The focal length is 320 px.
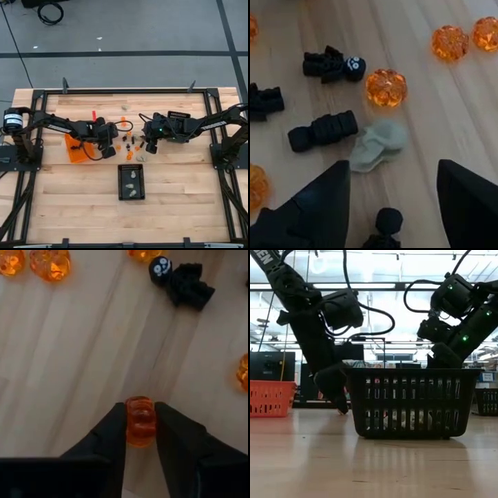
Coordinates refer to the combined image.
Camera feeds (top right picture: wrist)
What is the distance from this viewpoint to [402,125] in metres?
0.18

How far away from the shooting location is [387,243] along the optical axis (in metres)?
0.14

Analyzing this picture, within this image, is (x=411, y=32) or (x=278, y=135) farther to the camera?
(x=411, y=32)

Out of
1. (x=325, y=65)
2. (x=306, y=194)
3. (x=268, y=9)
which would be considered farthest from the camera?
(x=268, y=9)

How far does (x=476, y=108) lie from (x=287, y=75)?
0.11 meters

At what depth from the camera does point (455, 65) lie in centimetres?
19.9

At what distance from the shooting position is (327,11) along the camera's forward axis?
0.20 m

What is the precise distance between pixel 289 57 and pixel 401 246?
120 mm

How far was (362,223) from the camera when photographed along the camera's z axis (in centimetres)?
15.2

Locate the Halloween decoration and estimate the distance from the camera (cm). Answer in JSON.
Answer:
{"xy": [331, 128], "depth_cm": 15.7}

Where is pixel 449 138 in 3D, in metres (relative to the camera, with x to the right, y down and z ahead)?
(0.042, 0.008, 0.178)

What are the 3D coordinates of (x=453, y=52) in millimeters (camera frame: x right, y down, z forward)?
(48, -44, 195)

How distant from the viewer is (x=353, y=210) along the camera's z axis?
154 mm

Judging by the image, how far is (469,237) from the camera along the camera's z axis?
82mm

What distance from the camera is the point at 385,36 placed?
20.1 cm

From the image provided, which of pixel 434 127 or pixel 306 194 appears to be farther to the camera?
pixel 434 127

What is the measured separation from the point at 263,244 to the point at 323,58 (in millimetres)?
147

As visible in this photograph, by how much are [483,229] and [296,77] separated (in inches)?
5.35
